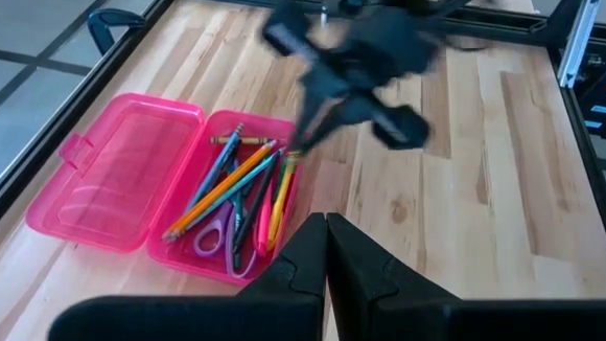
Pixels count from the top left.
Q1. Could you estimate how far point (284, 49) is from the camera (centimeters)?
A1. About 32.7 cm

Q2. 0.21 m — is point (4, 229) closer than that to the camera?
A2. No

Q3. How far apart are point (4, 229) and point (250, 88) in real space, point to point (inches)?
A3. About 14.9 in

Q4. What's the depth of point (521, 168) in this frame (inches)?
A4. About 19.0 in

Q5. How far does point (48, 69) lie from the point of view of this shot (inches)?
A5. About 73.3 in

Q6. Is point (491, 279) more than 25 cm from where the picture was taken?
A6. Yes

